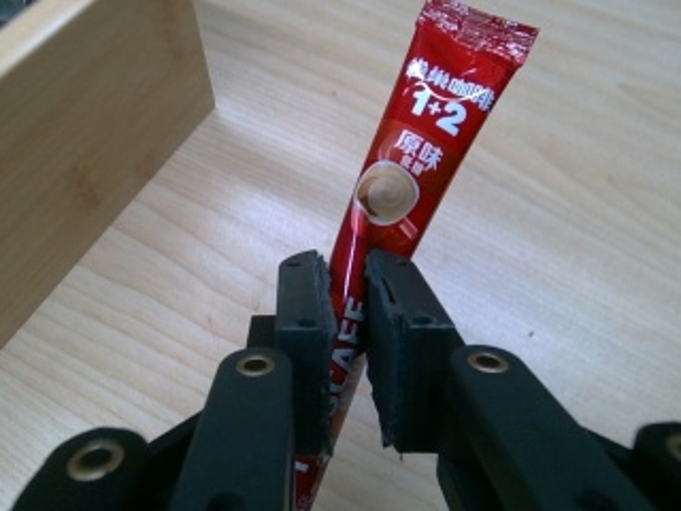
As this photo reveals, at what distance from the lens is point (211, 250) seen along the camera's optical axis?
17.2 centimetres

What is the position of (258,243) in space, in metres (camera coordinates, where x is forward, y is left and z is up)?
(0.175, 0.031, 0.004)

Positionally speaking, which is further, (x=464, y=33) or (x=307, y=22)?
(x=307, y=22)

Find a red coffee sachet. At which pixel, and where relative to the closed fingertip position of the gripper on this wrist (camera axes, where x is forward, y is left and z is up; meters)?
[405,169], offset (-0.017, -0.013, 0.024)

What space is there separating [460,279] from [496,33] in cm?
10.0

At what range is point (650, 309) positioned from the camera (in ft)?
0.578

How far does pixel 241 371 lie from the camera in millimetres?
67

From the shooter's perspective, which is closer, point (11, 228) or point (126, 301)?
point (11, 228)

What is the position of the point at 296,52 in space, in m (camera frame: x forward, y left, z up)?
(0.220, 0.021, 0.097)

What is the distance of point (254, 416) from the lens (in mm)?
58

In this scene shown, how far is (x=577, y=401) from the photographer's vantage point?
160 millimetres

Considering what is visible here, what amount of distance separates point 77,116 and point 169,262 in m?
0.059

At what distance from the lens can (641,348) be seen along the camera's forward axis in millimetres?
170

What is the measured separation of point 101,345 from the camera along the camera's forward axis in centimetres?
15.3

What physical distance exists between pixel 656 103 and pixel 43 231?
25.9 cm

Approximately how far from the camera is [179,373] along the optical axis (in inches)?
5.96

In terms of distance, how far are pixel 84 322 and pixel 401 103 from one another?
0.430 feet
